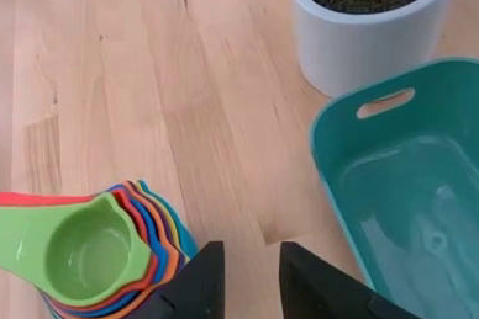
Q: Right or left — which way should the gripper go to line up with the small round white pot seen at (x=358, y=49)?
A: right
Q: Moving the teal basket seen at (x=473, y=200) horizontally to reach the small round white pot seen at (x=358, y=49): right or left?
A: left
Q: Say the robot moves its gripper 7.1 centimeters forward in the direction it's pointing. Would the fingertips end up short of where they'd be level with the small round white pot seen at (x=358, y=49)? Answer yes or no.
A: yes
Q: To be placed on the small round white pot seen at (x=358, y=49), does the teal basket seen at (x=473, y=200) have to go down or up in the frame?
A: up
